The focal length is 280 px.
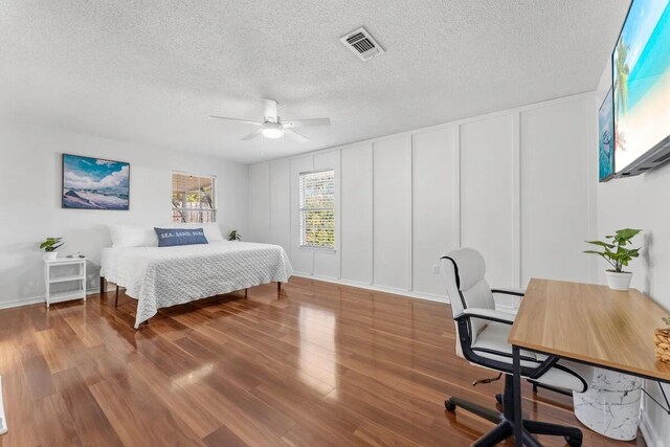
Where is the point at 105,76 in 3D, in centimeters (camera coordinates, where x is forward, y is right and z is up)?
(257, -212, 135)

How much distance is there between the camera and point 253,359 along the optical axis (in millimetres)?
2328

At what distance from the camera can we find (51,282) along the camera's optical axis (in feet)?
12.3

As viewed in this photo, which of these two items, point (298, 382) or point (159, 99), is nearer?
point (298, 382)

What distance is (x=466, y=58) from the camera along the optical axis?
7.60 feet

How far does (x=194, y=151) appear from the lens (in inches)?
211

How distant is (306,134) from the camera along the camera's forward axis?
437 cm

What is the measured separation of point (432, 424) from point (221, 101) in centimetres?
343

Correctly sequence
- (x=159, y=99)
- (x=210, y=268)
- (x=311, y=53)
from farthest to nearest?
(x=210, y=268) > (x=159, y=99) > (x=311, y=53)

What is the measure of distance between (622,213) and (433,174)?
2151mm

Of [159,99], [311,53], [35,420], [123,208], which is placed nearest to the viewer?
[35,420]

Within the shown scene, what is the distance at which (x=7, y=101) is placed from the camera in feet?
10.1

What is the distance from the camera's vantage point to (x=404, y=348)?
2527 millimetres

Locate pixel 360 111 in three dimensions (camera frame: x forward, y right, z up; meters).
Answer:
(3.46, 0.32, 1.39)

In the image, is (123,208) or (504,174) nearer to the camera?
(504,174)

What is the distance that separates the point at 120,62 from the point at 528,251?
4.53m

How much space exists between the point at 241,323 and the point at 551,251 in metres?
3.60

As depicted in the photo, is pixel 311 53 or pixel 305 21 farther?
pixel 311 53

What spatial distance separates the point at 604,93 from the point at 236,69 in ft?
10.9

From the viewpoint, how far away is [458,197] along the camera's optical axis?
3803 mm

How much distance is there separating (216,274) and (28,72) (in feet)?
8.57

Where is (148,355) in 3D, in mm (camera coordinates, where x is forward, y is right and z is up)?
(2381, -1595, -1126)

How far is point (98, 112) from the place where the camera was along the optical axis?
3.43 meters
